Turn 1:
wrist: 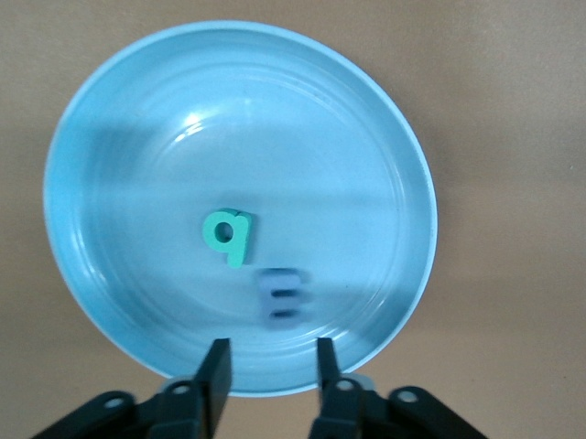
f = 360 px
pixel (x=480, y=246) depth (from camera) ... 19.7cm.
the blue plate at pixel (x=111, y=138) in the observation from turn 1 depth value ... 17.8cm.
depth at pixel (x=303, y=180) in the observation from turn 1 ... 18.7cm.
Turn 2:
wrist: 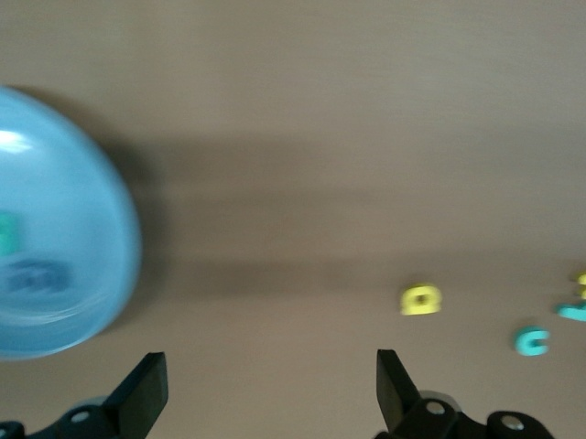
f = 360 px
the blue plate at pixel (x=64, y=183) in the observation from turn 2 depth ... 24.8cm.
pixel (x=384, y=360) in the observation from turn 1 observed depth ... 22.5cm.
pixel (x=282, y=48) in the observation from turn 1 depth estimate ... 15.7cm.
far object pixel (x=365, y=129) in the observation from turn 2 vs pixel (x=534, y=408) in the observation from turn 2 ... Pixel (x=534, y=408) in the observation from turn 2.
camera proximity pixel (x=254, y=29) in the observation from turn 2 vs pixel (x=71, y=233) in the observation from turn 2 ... Pixel (x=254, y=29) in the observation from turn 2.
